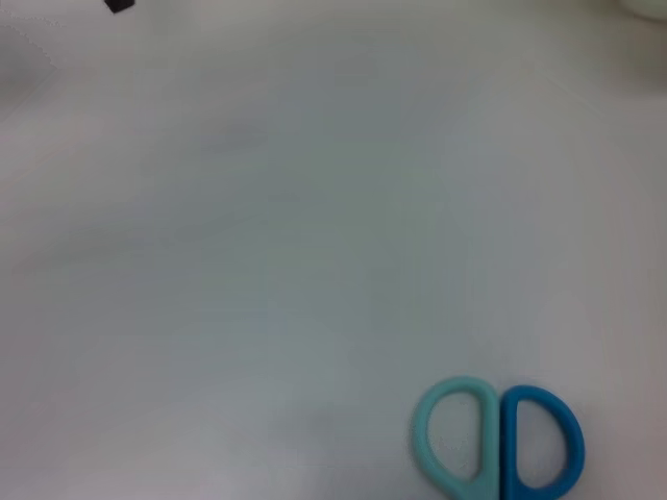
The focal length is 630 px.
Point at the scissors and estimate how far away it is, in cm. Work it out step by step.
Location: (496, 481)
Edges: (412, 438), (583, 438)
Apparent size = 583 − 412 = 171 px
Physical size ≈ 5.4 cm
Distance from the camera = focal length × physical size ÷ apparent size = 630 × 5.4 ÷ 171 = 19.9 cm
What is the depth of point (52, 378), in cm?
19.7
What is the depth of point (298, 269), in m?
0.217
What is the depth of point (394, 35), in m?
0.261
